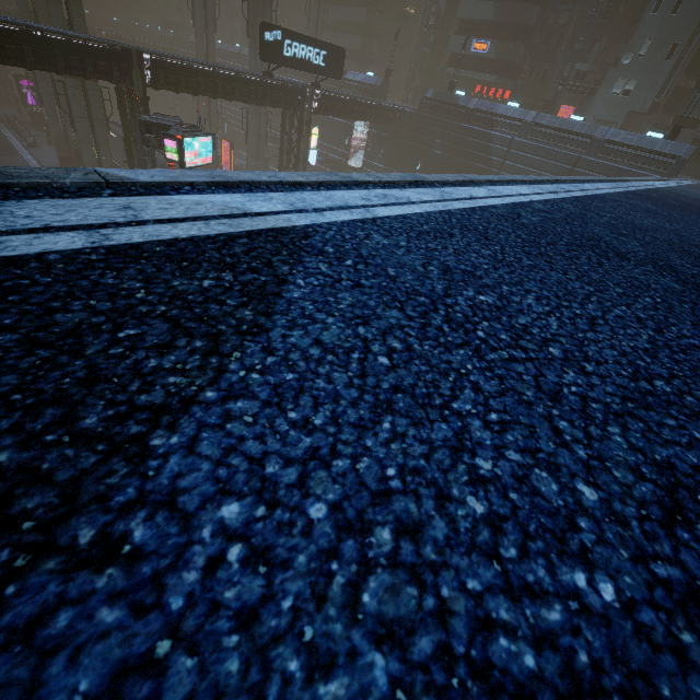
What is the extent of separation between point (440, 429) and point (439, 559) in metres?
0.37

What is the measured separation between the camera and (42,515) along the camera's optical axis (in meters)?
0.66

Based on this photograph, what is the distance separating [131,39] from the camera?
5994cm

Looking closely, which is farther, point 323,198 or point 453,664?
point 323,198

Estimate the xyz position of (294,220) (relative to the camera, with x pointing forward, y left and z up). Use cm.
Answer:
(222, 35, 82)

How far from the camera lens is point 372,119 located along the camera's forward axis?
119ft

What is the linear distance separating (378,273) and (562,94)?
50773 millimetres

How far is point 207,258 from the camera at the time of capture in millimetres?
1591

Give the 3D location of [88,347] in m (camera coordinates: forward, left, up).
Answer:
(1.02, 0.76, 0.01)

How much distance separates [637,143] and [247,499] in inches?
1472

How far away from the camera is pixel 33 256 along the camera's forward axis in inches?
52.5

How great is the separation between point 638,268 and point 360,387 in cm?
310

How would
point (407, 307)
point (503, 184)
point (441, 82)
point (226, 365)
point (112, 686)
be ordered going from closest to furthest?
point (112, 686) < point (226, 365) < point (407, 307) < point (503, 184) < point (441, 82)

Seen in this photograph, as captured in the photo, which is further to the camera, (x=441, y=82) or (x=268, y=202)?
(x=441, y=82)

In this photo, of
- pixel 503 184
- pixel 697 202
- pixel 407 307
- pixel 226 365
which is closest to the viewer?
pixel 226 365

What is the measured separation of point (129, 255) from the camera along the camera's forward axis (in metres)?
1.48

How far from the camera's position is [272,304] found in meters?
1.39

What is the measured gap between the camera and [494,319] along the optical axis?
1.66m

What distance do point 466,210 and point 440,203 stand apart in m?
0.26

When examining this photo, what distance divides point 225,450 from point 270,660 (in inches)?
16.4

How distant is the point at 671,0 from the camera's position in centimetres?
3080

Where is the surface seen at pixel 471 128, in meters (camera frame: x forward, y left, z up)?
(33.75, -11.76, 21.36)
